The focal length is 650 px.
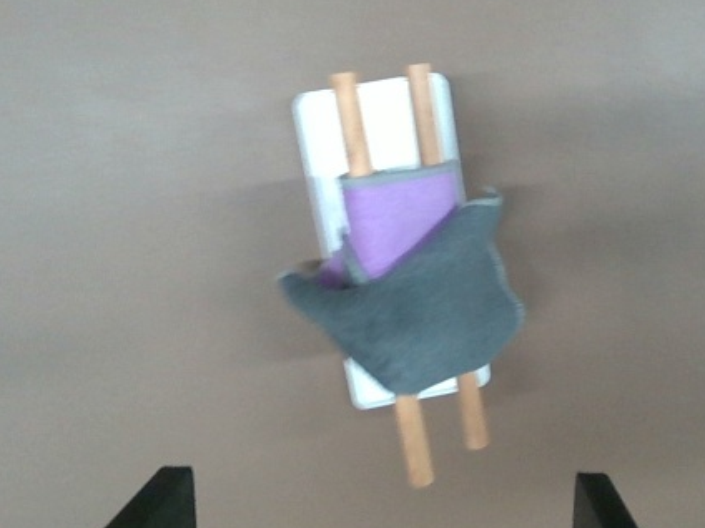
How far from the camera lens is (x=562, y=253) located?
1.585 ft

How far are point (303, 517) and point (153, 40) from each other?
0.379 m

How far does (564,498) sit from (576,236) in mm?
225

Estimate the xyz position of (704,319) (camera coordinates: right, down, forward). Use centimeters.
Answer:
(28.5, 4.5, 49.2)

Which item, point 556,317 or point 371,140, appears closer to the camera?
point 371,140

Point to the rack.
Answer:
[328, 127]

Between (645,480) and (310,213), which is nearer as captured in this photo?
(310,213)

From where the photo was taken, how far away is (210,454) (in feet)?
1.705

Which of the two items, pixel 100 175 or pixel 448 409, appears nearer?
pixel 100 175

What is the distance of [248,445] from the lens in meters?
0.518

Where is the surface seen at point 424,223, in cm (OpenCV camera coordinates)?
(4.1, -2.3, 36.0)

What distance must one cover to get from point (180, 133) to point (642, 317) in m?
0.377

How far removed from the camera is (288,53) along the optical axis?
0.456 meters

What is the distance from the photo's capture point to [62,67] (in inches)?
18.15

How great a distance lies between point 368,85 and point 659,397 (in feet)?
1.122

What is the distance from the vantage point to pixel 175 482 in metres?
0.147

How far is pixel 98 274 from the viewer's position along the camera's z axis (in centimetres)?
49.1

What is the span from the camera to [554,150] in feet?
1.532
